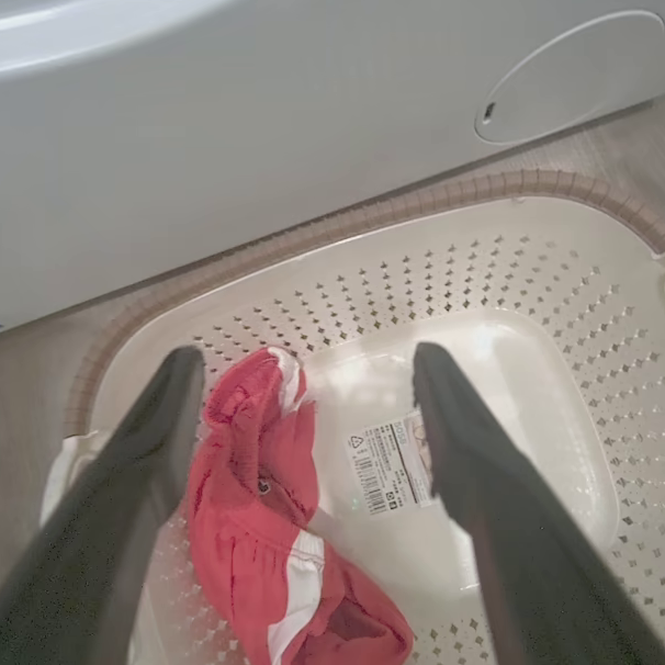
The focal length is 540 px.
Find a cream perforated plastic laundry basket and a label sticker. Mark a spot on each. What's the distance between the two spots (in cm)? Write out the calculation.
Cream perforated plastic laundry basket: at (518, 268), depth ≈ 30.3 cm
Label sticker: at (392, 462), depth ≈ 37.7 cm
Offset in the image plane ≈ 14.5 cm
Depth offset = 37.7 - 30.3 = 7.4 cm
Distance = √(offset in the image plane² + depth offset²) = √(14.5² + 7.4²) = 16.3 cm
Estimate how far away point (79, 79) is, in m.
0.213
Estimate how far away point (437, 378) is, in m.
0.094
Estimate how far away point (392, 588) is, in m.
0.356
